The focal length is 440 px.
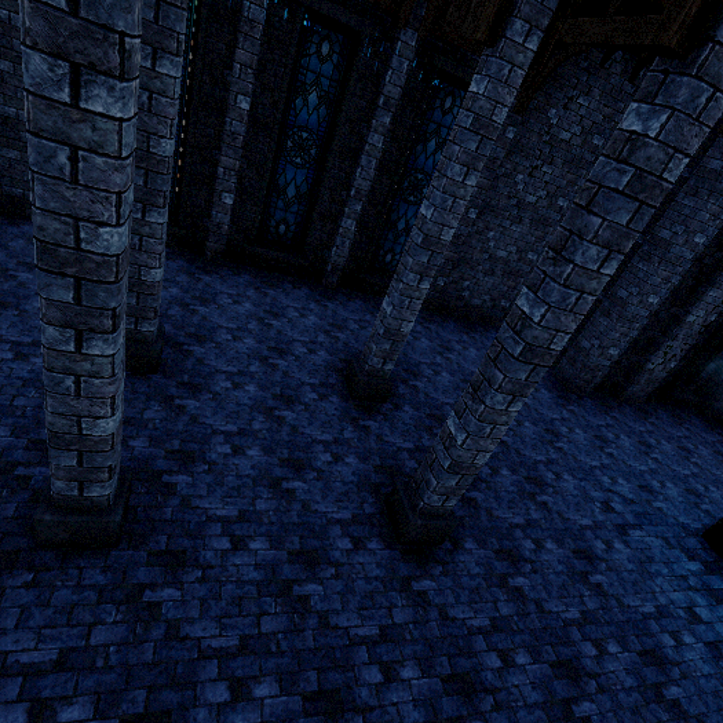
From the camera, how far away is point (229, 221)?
1058 centimetres

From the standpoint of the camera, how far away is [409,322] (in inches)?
297

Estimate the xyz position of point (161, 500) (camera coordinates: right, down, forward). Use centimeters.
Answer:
(-236, 166, 511)

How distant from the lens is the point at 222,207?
34.0ft

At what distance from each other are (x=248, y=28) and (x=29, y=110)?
7.94m

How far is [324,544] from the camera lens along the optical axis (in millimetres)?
5336

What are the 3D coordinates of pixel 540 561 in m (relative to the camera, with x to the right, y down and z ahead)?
(2.64, 2.96, 6.32)

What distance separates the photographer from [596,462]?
927 cm

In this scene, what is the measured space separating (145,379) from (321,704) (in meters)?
5.02

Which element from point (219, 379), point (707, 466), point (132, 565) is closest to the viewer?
point (132, 565)

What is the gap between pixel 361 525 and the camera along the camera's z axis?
5.78m

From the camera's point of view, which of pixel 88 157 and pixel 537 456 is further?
pixel 537 456

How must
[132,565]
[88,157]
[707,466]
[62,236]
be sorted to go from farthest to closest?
1. [707,466]
2. [132,565]
3. [62,236]
4. [88,157]

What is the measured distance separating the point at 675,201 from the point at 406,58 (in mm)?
6636

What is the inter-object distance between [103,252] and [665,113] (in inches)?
162

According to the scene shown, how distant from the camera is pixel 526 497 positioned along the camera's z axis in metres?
7.45

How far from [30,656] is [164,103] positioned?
18.3 ft

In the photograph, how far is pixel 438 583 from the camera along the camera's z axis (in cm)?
542

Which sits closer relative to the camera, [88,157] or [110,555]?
[88,157]

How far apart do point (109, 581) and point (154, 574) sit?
1.33ft

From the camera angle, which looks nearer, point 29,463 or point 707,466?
point 29,463

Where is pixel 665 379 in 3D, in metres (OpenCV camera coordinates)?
(8.88, 0.57, 12.87)

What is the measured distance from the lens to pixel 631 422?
11612 mm
